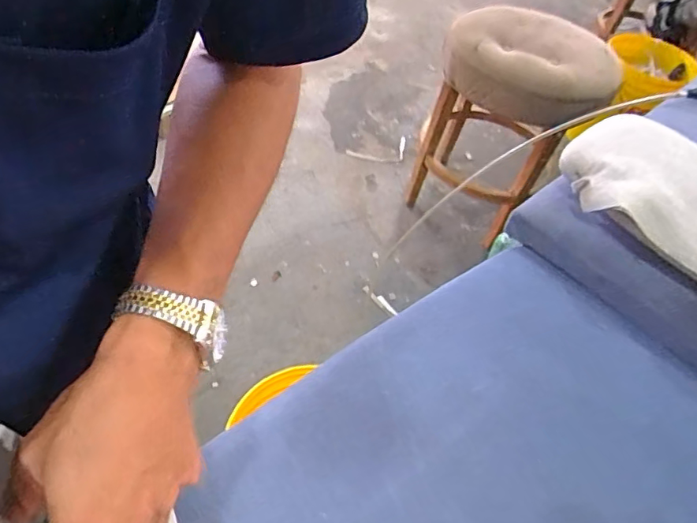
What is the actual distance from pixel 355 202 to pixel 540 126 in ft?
2.156

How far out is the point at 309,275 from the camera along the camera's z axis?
63.43 inches

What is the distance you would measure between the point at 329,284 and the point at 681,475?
3.617 feet

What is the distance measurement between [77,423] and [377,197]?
167.3cm

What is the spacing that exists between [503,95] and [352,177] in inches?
25.96

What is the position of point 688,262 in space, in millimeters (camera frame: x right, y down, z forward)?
(361, 0, 612)

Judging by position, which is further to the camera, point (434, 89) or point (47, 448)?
point (434, 89)

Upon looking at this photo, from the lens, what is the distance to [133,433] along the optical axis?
253 millimetres

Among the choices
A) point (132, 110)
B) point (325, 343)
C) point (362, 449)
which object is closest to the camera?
point (132, 110)

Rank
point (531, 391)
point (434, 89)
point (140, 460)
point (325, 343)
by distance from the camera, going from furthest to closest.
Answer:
point (434, 89)
point (325, 343)
point (531, 391)
point (140, 460)

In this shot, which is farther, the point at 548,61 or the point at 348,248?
the point at 348,248

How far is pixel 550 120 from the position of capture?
1394 millimetres

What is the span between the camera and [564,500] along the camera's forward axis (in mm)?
502

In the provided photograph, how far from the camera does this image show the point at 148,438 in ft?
0.853

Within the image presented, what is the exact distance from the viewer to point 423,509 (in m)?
0.472

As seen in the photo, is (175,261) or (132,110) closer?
(132,110)

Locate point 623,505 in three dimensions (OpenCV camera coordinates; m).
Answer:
(0.244, 0.219, 0.513)

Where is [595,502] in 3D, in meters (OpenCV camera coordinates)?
(0.219, 0.216, 0.509)

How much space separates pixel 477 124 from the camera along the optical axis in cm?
228.4

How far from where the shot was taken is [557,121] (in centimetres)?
137.8

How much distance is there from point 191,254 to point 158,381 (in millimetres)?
69

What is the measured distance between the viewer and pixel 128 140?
0.242 m

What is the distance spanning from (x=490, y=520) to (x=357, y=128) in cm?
189.6
